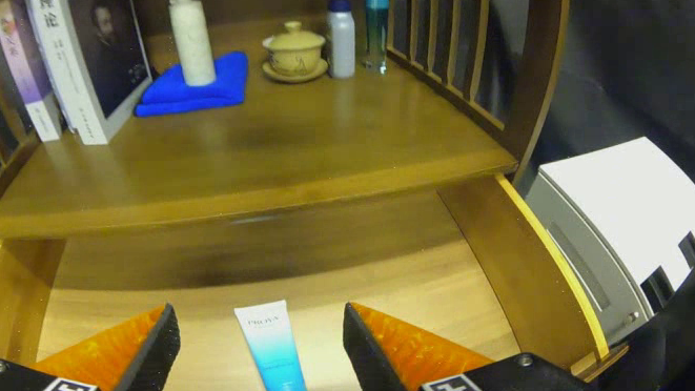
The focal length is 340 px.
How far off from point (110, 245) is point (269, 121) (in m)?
0.250

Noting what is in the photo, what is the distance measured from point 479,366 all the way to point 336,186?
20.5 cm

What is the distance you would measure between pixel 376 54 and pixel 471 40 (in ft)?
0.541

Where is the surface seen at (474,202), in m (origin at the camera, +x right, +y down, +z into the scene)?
(0.142, 0.011, 0.365)

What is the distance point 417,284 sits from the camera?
343 millimetres

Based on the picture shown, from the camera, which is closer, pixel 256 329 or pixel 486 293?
pixel 256 329

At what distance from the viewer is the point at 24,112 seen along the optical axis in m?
0.264

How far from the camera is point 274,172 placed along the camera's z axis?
28.8 cm

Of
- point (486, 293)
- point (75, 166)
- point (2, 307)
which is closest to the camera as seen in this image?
point (2, 307)

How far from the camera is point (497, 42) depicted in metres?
0.308

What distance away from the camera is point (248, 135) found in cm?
33.2

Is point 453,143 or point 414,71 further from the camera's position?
point 414,71

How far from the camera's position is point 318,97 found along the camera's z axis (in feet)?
1.320

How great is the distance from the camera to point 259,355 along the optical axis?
0.265 metres

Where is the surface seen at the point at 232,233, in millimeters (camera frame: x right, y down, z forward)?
(-126, 51, 368)

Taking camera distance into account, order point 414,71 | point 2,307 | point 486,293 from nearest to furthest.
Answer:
point 2,307 < point 486,293 < point 414,71

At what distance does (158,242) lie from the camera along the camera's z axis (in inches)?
13.52

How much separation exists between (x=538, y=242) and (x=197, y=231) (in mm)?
353

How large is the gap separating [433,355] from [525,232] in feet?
0.742

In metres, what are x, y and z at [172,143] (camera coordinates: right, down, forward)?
(-0.176, -0.060, 0.315)

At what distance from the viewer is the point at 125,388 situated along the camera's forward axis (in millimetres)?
70

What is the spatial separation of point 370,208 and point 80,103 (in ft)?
1.179

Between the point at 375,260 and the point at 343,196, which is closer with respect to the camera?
the point at 343,196
